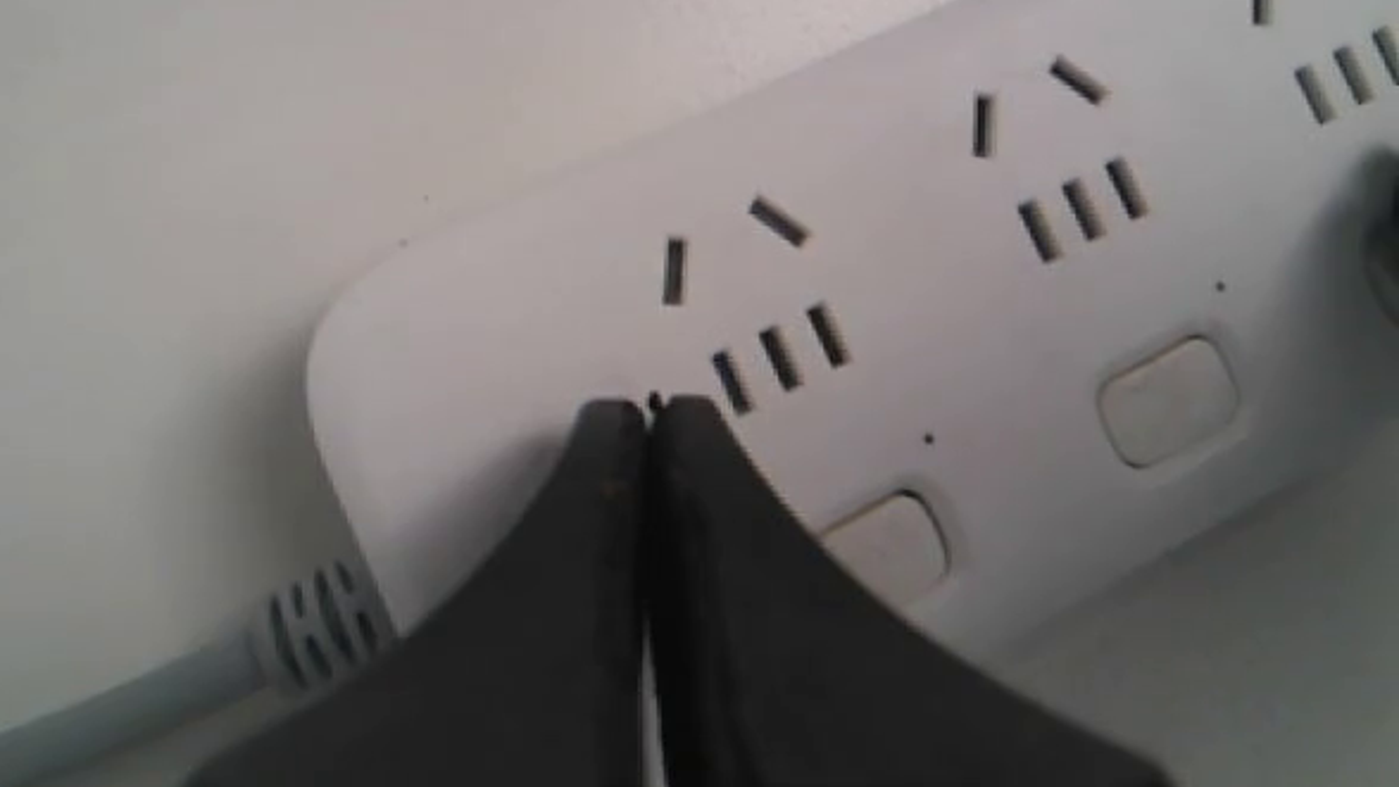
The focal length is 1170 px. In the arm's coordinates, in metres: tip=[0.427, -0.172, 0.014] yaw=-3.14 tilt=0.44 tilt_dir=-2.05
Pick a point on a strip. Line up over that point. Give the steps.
Strip: pixel (522, 303)
Going straight down, the gripper lands at: (584, 467)
Gap right in the image ~ -0.012 m
Gap up in the image ~ 0.023 m
Image right, in the arm's axes = (cos(yaw), sin(yaw)) = (cos(-3.14), sin(-3.14)) = (-1.000, -0.002)
Image up, in the arm's axes = (-sin(yaw), cos(yaw)) = (0.002, -1.000)
Move = gap right * image right + gap up * image up = -0.012 * (-1.000, -0.002) + 0.023 * (0.002, -1.000) = (0.012, -0.023) m
Target = tip + move = (0.427, -0.172) + (0.012, -0.023) = (0.439, -0.195) m
Distance to move = sqrt(0.012**2 + (-0.023)**2) = 0.026 m
Already lined up (within 0.02 m)? 0.026 >= 0.02, so no
